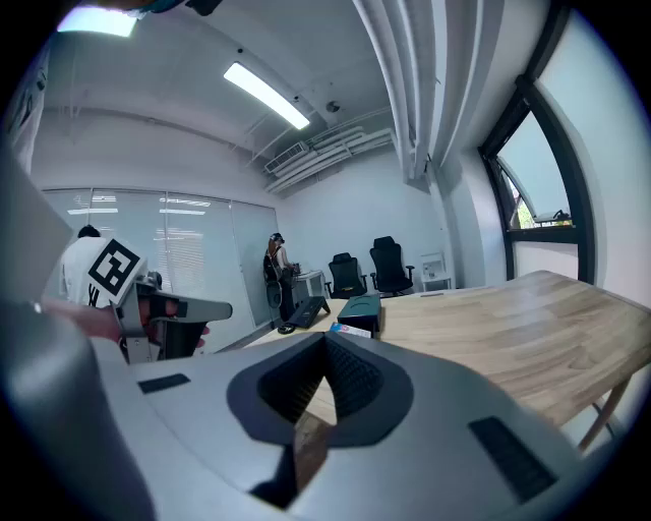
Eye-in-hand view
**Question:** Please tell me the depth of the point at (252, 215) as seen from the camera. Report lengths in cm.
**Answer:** 291.5 centimeters

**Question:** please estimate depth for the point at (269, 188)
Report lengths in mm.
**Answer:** 3130 millimeters

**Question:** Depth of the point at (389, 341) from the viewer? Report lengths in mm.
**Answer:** 425 millimeters

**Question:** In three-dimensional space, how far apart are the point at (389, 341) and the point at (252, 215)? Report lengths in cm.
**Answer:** 321.2 centimeters

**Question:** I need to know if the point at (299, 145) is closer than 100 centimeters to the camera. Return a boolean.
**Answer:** false

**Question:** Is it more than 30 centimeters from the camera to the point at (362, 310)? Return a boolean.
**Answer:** true

